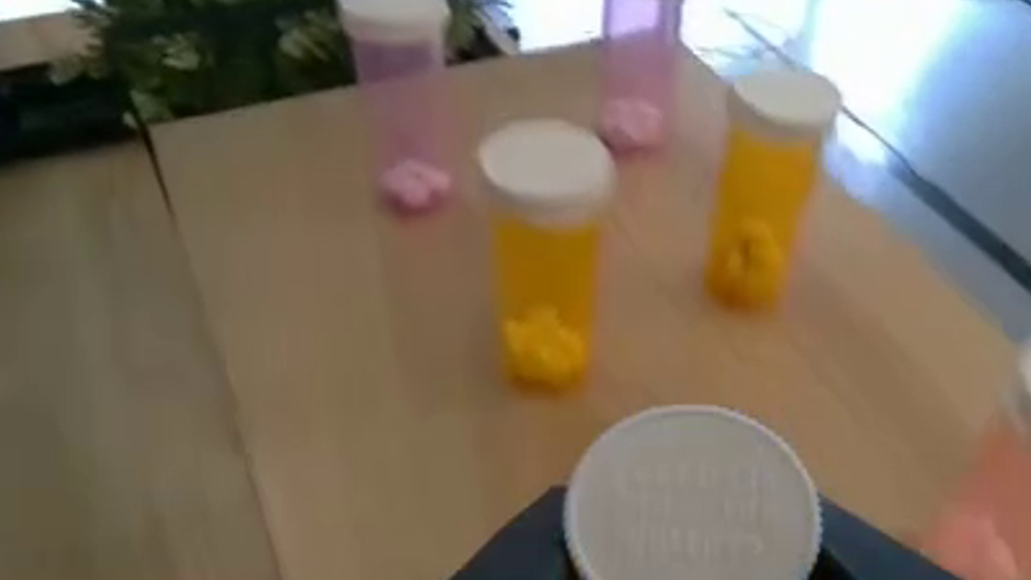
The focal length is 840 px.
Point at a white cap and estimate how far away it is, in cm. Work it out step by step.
Location: (689, 519)
Opposite edges: (566, 517), (817, 545)
Apparent size = √((817 - 566)² + (545 - 517)²) = 253 px
Physical size ≈ 2.5 cm
Depth = focal length × physical size / apparent size = 840 × 2.5 / 253 = 8.3 cm
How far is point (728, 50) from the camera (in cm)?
235.5
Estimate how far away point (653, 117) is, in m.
0.277
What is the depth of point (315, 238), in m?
0.239
